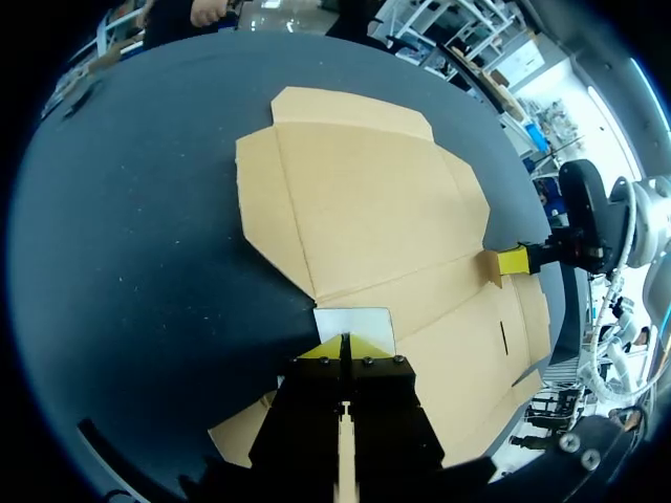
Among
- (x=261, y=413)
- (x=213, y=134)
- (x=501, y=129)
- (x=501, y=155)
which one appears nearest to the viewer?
(x=261, y=413)

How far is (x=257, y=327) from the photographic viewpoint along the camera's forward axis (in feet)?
0.361

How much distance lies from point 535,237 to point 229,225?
0.499 meters

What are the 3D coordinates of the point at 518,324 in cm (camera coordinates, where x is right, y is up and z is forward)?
(22.8, -8.6, 21.6)

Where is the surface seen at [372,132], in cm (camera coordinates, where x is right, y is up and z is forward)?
(2.6, 12.0, 18.5)

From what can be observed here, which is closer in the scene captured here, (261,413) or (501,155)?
(261,413)

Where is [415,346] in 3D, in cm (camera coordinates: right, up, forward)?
(5.1, -6.4, 14.7)

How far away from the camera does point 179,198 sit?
0.106 m

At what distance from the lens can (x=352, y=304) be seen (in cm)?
13.4

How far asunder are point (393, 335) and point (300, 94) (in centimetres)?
21.0

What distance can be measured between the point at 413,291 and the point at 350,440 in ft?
0.379

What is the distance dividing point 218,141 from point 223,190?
44mm

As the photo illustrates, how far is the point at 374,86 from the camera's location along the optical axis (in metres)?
0.219

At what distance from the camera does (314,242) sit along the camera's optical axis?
5.26 inches

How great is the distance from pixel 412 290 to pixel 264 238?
107mm

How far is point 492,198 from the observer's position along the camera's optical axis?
0.259 meters

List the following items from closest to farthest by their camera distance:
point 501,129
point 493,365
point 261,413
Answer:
point 261,413 → point 493,365 → point 501,129

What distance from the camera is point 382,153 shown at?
0.181 m

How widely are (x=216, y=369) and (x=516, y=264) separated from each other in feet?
0.840

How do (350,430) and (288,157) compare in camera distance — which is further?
(288,157)

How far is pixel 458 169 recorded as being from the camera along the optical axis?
22.9cm

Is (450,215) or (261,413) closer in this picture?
(261,413)

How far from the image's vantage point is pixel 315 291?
0.413ft
